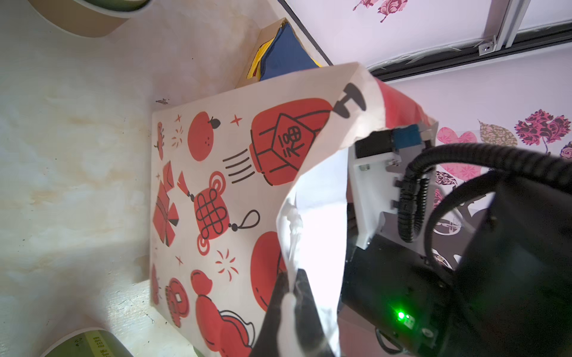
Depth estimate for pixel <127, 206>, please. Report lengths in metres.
0.234 metres.

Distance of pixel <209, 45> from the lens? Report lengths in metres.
0.311 metres.

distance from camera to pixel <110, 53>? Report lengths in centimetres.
21.9 centimetres.

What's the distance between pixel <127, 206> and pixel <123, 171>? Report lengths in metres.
0.039 metres.

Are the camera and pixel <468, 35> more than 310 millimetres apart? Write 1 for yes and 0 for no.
1

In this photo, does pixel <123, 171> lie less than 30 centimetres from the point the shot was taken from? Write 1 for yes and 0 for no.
1

